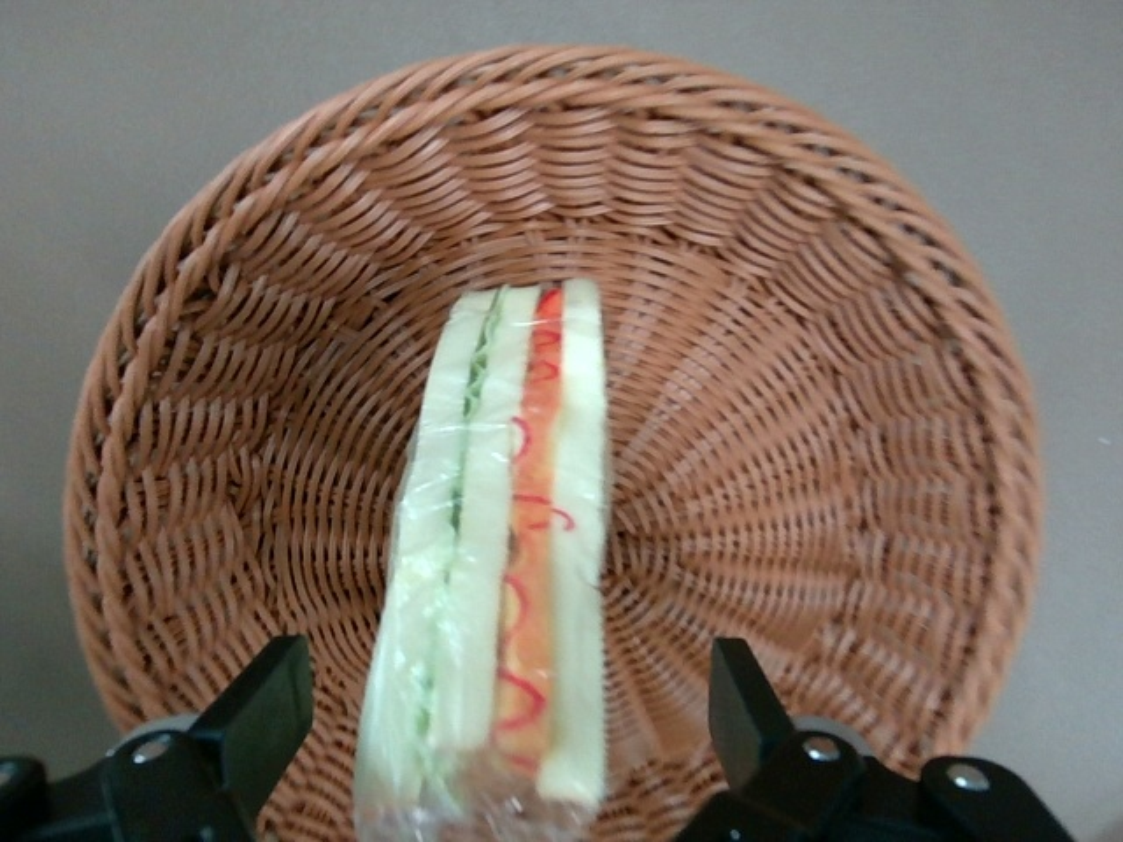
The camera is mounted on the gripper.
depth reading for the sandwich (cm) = 15.3
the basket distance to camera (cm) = 22.8
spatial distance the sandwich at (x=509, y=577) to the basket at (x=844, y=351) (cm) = 14.3
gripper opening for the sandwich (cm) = 5.0
